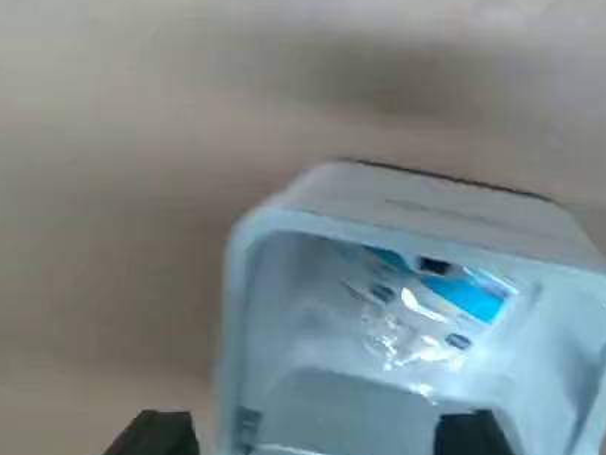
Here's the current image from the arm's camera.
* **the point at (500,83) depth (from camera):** 27.1 cm.
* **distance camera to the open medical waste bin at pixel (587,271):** 18.6 cm.
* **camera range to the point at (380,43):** 28.0 cm.
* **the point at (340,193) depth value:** 23.9 cm.
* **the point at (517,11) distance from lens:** 25.9 cm.
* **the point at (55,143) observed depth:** 34.1 cm.
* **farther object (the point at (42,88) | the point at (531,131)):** The point at (42,88).
